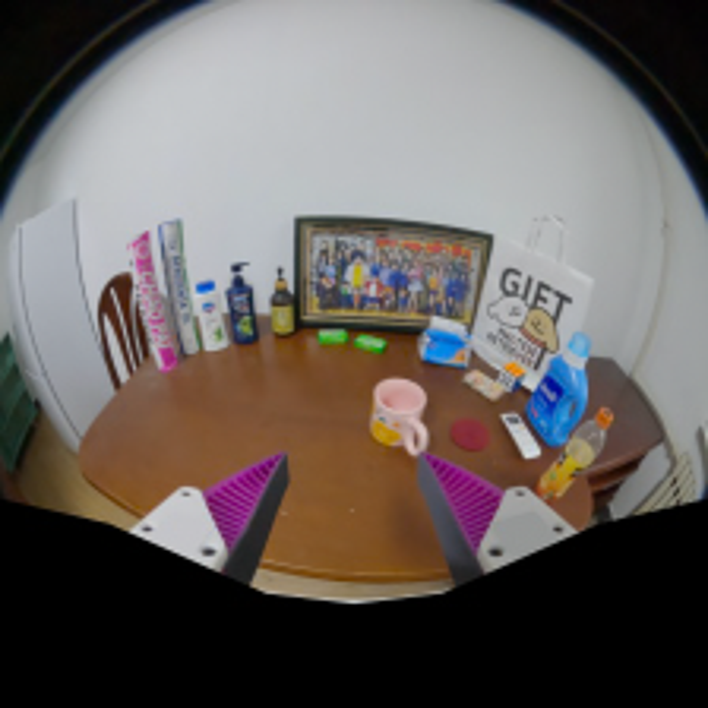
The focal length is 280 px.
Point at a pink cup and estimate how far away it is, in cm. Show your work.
Pixel: (399, 402)
Edge pixels: (399, 380), (399, 444)
Size in pixels = 444 - 380 = 64 px
Actual size ≈ 12.3 cm
Distance = focal length × actual size / size in pixels = 280 × 12.3 / 64 = 53.8 cm
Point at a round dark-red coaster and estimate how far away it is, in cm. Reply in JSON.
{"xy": [469, 434], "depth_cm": 52.8}
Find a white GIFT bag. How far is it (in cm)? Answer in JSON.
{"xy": [532, 305], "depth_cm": 58.7}
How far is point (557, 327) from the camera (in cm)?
53.5
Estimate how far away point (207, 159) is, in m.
0.649
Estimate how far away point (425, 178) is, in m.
0.687
